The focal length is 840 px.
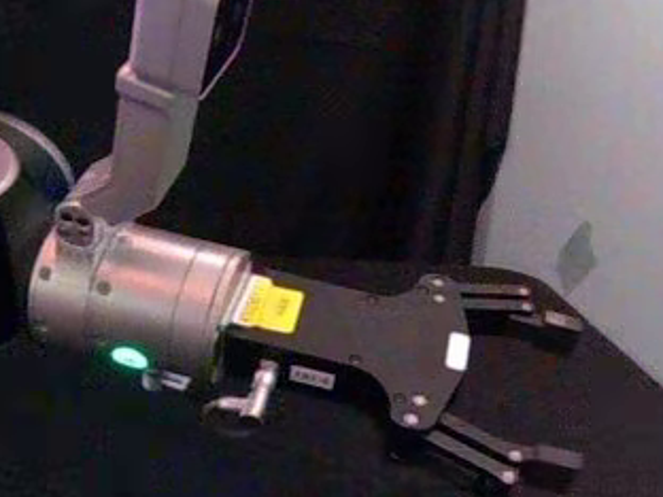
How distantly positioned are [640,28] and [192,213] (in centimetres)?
50.5

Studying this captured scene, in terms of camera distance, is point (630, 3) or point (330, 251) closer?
point (630, 3)

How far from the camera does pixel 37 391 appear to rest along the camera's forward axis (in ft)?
1.78

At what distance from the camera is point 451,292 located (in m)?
0.37

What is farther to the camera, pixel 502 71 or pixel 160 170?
pixel 502 71

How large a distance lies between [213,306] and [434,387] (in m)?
0.09

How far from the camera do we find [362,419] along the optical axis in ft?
1.80

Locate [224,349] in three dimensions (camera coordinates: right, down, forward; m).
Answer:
(-0.042, 0.041, 0.347)

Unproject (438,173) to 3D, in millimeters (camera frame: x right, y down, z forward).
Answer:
(125, -86, 963)

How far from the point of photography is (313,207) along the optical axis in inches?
38.50

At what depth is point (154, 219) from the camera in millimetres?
934

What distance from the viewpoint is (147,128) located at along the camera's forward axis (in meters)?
0.29

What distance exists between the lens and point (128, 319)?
13.40 inches

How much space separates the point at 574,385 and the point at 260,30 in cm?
50.2

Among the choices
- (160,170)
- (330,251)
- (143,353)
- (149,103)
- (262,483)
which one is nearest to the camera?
(149,103)

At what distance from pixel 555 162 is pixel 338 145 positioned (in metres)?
0.25

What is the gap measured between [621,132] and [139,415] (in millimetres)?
474

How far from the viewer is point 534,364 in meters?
0.66

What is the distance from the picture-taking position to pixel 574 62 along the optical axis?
0.82 meters

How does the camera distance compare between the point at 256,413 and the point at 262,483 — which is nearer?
the point at 256,413

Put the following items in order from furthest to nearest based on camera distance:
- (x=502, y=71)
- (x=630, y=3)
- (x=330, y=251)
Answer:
(x=330, y=251) > (x=502, y=71) > (x=630, y=3)

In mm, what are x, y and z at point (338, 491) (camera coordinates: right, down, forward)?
(5, 138, 471)

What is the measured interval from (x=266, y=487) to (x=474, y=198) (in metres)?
0.60
